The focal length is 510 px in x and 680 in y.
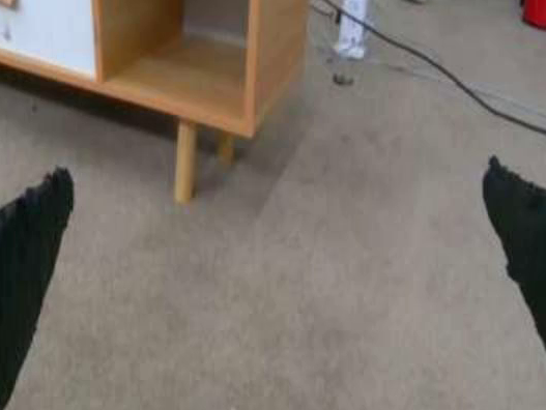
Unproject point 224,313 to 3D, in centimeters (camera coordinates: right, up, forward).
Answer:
(-7.4, -12.0, 75.0)

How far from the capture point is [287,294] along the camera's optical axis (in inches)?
31.32

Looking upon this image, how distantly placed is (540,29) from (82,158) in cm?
183.7

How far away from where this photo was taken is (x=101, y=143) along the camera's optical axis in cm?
106.2

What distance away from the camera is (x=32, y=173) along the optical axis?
95.0 cm

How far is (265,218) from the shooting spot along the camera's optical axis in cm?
93.4

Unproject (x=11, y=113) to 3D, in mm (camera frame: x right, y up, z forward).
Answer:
(-598, 158, 1108)

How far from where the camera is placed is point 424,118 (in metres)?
1.324

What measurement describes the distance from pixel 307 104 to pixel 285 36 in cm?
45.1

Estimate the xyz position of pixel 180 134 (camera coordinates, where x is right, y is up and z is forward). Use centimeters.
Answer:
(-16.9, 9.7, 90.4)

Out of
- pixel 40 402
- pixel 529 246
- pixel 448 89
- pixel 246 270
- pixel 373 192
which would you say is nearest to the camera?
pixel 529 246

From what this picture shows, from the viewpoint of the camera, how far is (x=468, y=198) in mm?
1060

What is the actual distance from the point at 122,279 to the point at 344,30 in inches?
41.00

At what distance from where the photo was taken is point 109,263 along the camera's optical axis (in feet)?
2.613

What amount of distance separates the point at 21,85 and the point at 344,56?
935 mm

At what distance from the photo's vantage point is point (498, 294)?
85.6 centimetres

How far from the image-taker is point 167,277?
0.790 metres

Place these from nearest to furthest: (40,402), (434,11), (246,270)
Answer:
(40,402)
(246,270)
(434,11)

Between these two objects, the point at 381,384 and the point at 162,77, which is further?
the point at 162,77

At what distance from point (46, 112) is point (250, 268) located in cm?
62.4

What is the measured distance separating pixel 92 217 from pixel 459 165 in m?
0.793

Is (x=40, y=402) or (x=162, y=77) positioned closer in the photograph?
(x=40, y=402)
